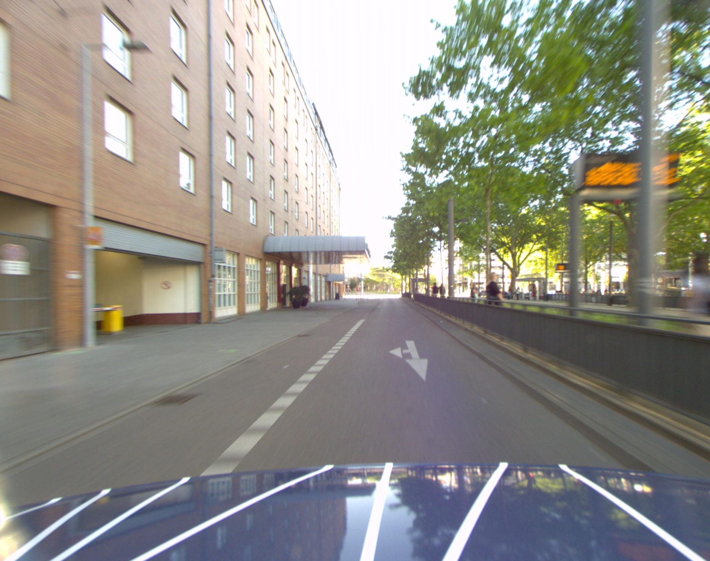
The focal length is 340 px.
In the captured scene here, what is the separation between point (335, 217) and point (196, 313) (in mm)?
45954

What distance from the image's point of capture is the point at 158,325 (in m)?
16.8

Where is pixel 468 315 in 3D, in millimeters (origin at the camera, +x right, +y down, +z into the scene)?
(3857, 1170, 10913)

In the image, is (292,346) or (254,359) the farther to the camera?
(292,346)

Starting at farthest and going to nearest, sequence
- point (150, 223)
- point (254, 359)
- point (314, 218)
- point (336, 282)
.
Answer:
point (336, 282) → point (314, 218) → point (150, 223) → point (254, 359)

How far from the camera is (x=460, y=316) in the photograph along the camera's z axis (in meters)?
12.3

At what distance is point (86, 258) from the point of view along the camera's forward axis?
34.4 feet

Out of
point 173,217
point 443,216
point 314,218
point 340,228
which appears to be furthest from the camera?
point 340,228

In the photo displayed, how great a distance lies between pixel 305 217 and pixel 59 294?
29.3 meters

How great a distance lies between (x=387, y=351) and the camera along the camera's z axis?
9409 mm

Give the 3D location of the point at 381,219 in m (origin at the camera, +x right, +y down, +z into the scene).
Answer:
(1.83, -3.78, 21.22)

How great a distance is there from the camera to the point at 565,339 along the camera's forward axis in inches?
186

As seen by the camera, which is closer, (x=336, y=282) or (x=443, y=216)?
(x=443, y=216)

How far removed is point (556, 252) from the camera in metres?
56.6

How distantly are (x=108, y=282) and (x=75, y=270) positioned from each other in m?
7.19

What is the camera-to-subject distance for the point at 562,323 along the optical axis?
468 centimetres

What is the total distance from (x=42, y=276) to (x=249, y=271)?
44.2ft

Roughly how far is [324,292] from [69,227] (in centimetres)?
4131

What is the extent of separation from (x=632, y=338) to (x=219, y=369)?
7.67 metres

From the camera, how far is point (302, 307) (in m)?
32.0

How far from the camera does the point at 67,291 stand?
1019cm

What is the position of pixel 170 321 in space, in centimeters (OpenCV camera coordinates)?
(-857, 196, 1707)

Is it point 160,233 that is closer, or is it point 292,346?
point 292,346
